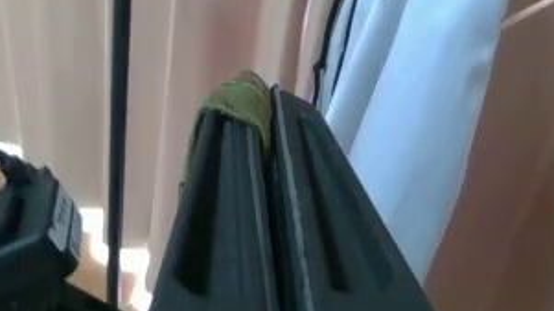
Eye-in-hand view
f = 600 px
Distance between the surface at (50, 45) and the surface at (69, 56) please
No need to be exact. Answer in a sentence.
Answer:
A string stretched from the surface at (50, 45) to the surface at (69, 56) would measure 0.05 m.
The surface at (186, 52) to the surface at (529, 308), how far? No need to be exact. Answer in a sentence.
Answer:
The vector from the surface at (186, 52) to the surface at (529, 308) has a length of 0.48 m.
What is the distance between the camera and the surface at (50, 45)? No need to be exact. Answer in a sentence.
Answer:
Along the camera's viewing axis, the surface at (50, 45) is 0.93 m out.
